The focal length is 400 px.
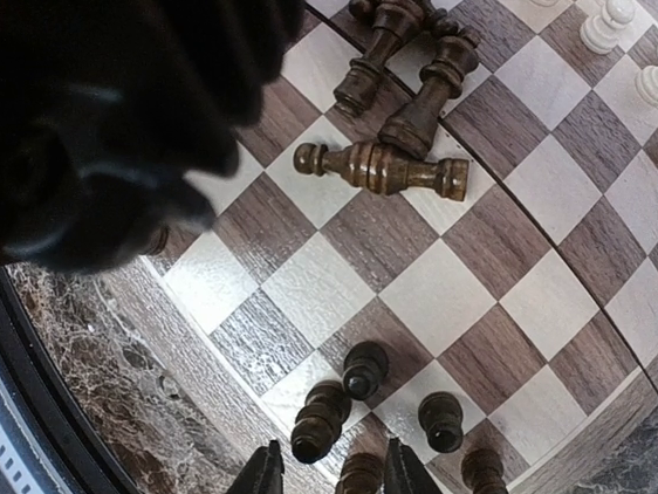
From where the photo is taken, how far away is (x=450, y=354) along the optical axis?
13.3cm

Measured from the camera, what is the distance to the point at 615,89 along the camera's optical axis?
4.90 inches

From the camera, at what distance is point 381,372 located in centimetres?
11.8

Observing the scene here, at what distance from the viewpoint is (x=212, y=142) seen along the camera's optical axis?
0.94 inches

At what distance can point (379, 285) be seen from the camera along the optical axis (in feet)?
0.45

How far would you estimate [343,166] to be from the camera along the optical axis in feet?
0.42

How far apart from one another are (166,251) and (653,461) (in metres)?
0.25

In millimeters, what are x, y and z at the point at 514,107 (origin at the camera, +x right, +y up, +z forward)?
(68, 52, 131)

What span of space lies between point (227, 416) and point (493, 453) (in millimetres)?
103

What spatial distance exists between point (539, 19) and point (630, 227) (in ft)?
0.30

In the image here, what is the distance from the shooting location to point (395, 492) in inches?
3.16

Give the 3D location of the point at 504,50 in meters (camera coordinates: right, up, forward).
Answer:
(0.067, 0.076, 0.132)

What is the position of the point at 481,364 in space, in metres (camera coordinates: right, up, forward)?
(0.054, -0.041, 0.130)

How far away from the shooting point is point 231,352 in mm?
146

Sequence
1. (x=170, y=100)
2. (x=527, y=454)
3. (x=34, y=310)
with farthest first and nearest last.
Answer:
(x=34, y=310) → (x=527, y=454) → (x=170, y=100)

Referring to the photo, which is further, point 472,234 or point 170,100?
point 472,234

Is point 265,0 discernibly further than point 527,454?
No

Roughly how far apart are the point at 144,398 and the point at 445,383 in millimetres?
145

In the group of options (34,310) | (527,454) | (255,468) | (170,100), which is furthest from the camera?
(34,310)

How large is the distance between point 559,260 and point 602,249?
19 mm

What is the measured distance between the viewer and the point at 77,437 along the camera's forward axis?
0.19 m

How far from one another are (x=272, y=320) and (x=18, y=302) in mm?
181

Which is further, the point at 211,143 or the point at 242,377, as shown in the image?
the point at 242,377
